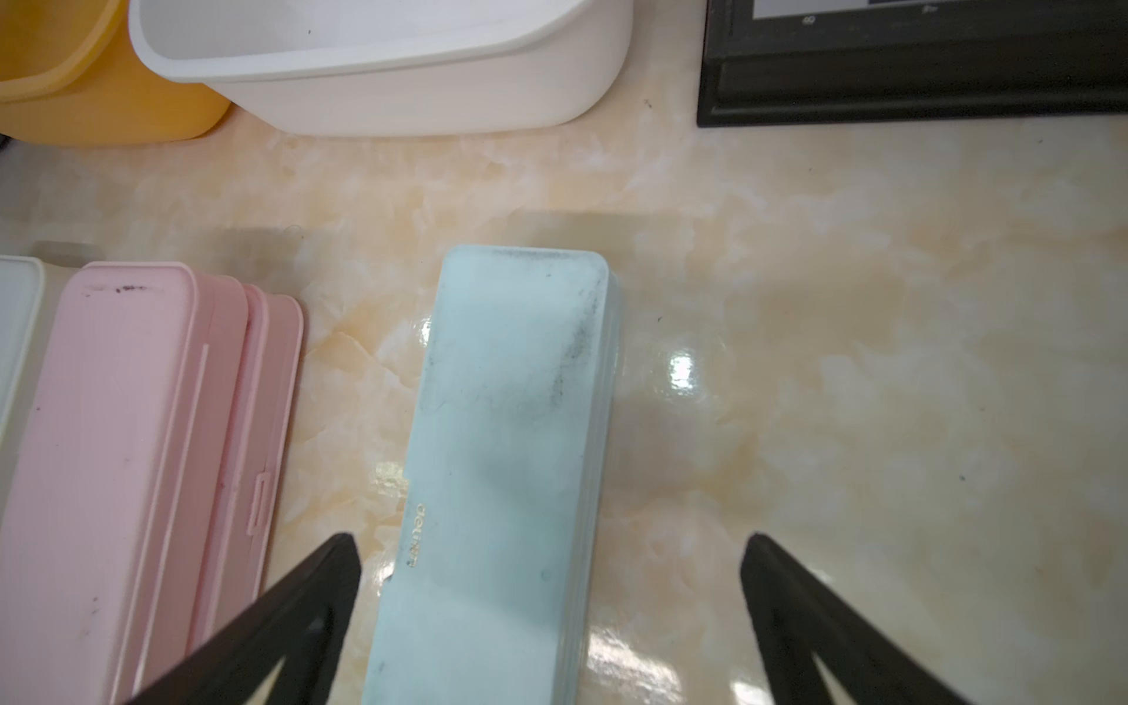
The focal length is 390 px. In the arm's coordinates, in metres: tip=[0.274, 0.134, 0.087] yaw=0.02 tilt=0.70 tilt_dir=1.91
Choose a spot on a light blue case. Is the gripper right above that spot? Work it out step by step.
Light blue case: pixel (483, 603)
Spot straight below the gripper: (576, 535)
Error right in the image ≈ -0.030 m
Error up in the image ≈ -0.021 m
Image right, in the arm's axes = (cos(yaw), sin(yaw)) = (cos(0.02), sin(0.02)) = (1.000, 0.020)
Image up, in the arm's axes = (-sin(yaw), cos(yaw)) = (-0.020, 1.000)
Move = error right × image right + error up × image up = -0.030 × (1.000, 0.020) + (-0.021) × (-0.020, 1.000) = (-0.030, -0.022) m
Goal = tip + move = (0.274, 0.134) + (-0.030, -0.022) = (0.244, 0.112) m
Length of the move = √((-0.030)² + (-0.022)²) = 0.037 m
Lined up (within 0.02 m)? 0.037 ≥ 0.02, so no
